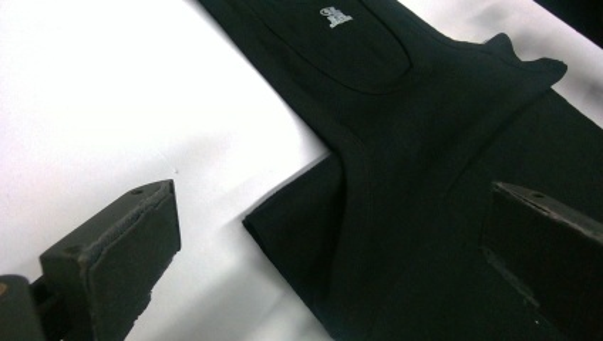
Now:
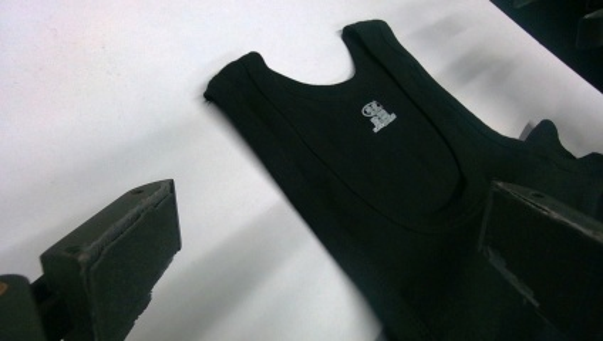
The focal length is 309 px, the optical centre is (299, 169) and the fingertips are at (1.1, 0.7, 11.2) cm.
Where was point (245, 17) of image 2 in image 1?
out of view
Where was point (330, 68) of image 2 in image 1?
out of view
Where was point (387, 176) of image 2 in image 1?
[339, 56]
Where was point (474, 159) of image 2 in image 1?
[423, 54]
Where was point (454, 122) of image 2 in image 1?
[407, 26]
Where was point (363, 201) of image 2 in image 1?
[316, 69]
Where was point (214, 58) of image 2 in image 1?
out of view
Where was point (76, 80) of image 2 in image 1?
out of view
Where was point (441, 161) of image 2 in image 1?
[391, 52]
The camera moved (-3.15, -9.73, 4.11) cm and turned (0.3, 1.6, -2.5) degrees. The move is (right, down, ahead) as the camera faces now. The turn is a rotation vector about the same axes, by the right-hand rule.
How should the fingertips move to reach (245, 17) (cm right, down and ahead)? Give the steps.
In image 1: out of view, so can't triangulate
Depth ≈ 25.1 cm
Right of the camera ≈ -4.5 cm
Down from the camera ≈ -12.5 cm
Offset = (right, down, depth) - fingertips = (-4.5, -12.5, 25.1) - (1.1, 0.7, 11.2) = (-5.6, -13.2, 13.9) cm
If I closed now, would that point be between the fingertips? no
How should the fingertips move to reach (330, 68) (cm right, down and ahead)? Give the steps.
In image 1: out of view, so can't triangulate
Depth ≈ 25.7 cm
Right of the camera = (x - centre x) * depth / focal length = (330 - 299) * 25.7 / 309 = 2.6 cm
Down from the camera = (y - centre y) * depth / focal length = (68 - 169) * 25.7 / 309 = -8.4 cm
Offset = (right, down, depth) - fingertips = (2.6, -8.4, 25.7) - (1.1, 0.7, 11.2) = (1.5, -9.1, 14.5) cm
If I closed now, would that point be between the fingertips? no
